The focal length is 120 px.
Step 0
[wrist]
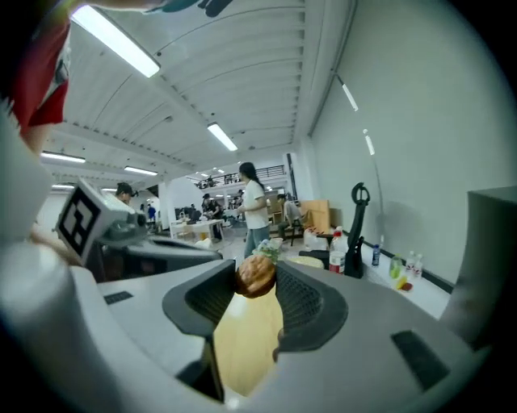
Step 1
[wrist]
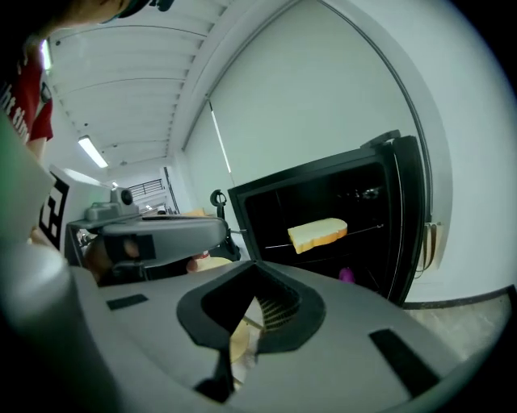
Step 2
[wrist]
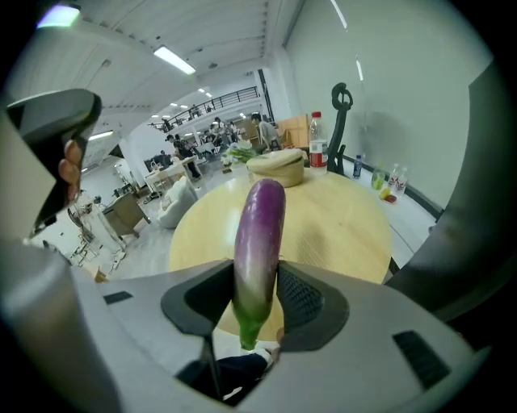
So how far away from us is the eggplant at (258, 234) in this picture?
The picture puts the eggplant at (258, 234) at a depth of 0.10 m.
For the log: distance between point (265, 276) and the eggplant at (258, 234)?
The vector from point (265, 276) to the eggplant at (258, 234) has a length of 0.03 m.
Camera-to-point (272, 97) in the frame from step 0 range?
Judging by eye, point (272, 97) in the frame from step 0 is 1.73 m from the camera.
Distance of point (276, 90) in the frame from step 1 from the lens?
Judging by eye, point (276, 90) in the frame from step 1 is 0.77 m from the camera.
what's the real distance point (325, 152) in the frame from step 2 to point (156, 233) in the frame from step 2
From point (325, 152) in the frame from step 2 to point (156, 233) in the frame from step 2 it is 2.32 m.
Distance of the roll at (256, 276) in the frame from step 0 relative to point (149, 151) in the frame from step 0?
Measured point to point, point (149, 151) in the frame from step 0 and the roll at (256, 276) in the frame from step 0 are 3.80 m apart.
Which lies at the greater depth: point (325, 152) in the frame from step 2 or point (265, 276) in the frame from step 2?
When point (325, 152) in the frame from step 2 and point (265, 276) in the frame from step 2 are compared by camera distance, the farther is point (325, 152) in the frame from step 2.
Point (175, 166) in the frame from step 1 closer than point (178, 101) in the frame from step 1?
Nope
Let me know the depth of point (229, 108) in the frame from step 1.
Seen from the camera, point (229, 108) in the frame from step 1 lies at a depth of 1.18 m.
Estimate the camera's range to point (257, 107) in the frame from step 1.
The picture puts point (257, 107) in the frame from step 1 at a depth of 0.95 m.
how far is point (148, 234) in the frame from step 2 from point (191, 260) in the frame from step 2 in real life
The direct distance between point (191, 260) in the frame from step 2 and point (148, 234) in the frame from step 2 works out to 2.21 m.
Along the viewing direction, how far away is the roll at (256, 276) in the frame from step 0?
Along the camera's viewing axis, the roll at (256, 276) in the frame from step 0 is 0.09 m out.
